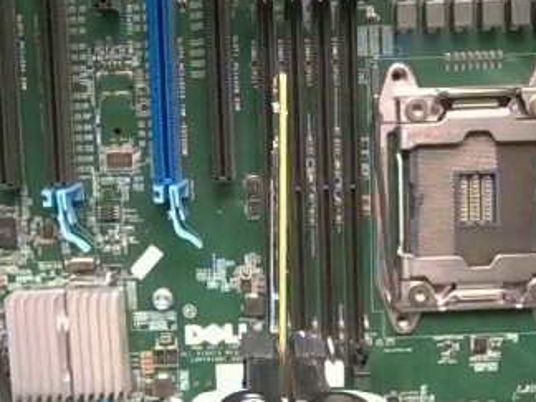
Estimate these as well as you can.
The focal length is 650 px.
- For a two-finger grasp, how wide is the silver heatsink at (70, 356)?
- Roughly 0.044 m
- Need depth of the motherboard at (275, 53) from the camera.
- Roughly 0.243 m
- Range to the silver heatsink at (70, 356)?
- Roughly 0.249 m
